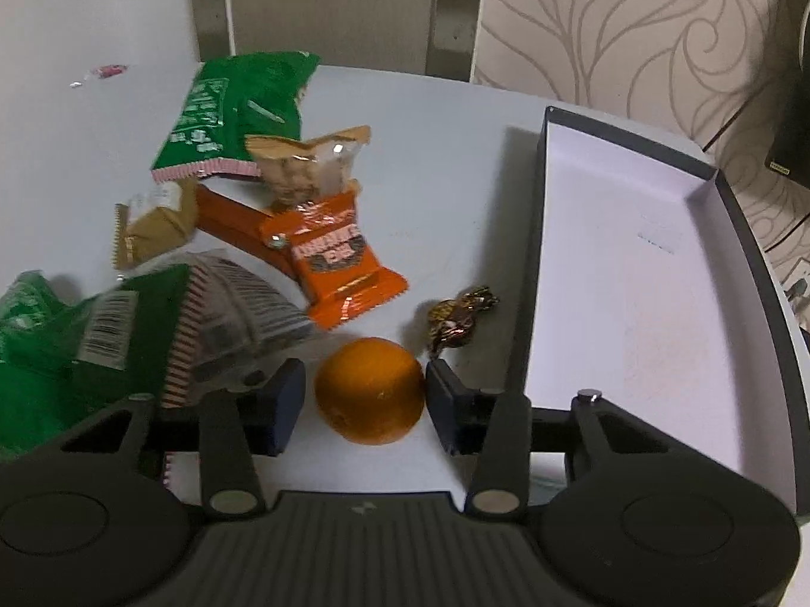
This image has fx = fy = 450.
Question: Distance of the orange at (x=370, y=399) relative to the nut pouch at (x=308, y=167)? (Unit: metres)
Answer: 0.140 metres

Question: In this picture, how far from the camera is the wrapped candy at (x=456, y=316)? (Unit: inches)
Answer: 8.3 inches

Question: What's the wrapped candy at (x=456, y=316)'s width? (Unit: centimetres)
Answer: 2.3 centimetres

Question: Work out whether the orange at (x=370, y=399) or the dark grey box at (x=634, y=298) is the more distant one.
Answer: the dark grey box

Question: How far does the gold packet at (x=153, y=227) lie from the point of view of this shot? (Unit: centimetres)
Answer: 23.5 centimetres

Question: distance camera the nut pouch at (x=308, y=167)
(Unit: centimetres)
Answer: 22.7 centimetres

